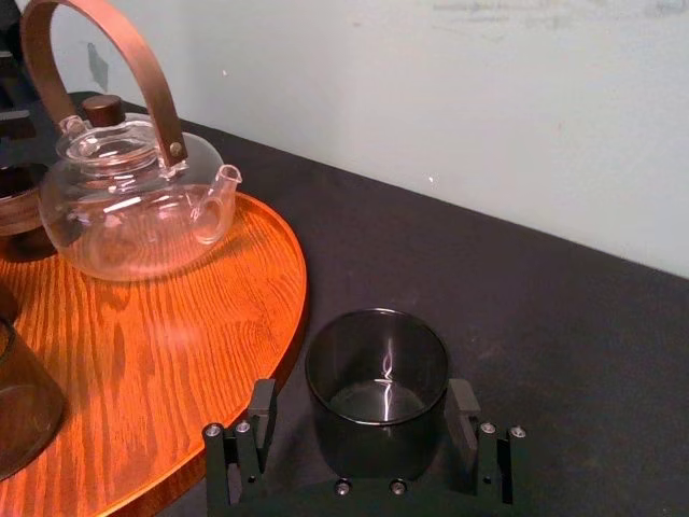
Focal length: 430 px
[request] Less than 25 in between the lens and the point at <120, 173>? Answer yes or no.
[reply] Yes
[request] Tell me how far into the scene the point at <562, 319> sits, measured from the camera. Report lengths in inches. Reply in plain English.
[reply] It's 11.4 in away.
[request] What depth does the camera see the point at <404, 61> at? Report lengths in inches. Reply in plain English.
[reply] About 14.8 in.
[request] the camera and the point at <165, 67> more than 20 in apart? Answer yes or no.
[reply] Yes
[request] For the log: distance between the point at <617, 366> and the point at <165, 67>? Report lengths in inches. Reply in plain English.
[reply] Roughly 25.5 in.
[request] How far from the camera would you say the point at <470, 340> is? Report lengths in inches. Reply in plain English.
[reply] Roughly 11.0 in from the viewpoint.
